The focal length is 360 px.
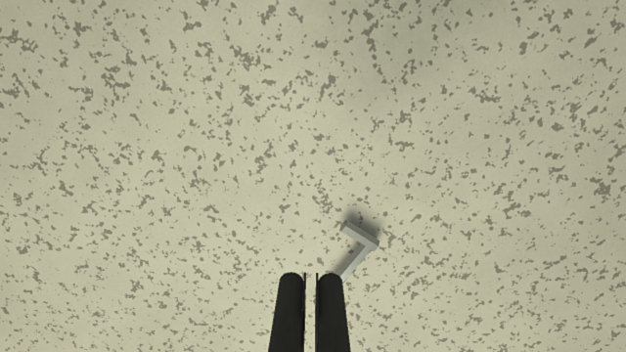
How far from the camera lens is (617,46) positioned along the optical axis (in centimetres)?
12.6

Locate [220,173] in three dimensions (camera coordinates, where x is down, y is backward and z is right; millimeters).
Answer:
(-1, -148, -38)

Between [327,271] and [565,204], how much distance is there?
103 mm

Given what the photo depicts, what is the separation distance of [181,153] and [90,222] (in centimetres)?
5.5

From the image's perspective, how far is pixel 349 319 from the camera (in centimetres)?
17.1

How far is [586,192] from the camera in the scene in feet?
0.476

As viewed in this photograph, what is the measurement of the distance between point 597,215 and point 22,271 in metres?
0.256

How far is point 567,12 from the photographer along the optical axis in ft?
0.402

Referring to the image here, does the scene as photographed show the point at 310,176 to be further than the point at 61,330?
No

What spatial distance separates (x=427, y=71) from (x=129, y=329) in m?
0.181

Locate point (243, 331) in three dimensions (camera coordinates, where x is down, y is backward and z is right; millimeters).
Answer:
(77, -176, -34)

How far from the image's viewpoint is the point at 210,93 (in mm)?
136

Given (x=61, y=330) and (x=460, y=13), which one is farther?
(x=61, y=330)

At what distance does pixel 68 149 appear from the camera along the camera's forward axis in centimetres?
14.6

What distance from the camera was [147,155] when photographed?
5.76 inches

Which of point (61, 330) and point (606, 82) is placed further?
point (61, 330)

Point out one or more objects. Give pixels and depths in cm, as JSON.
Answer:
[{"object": "hex key", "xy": [359, 251], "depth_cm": 15.3}]

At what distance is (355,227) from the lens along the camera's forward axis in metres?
0.150
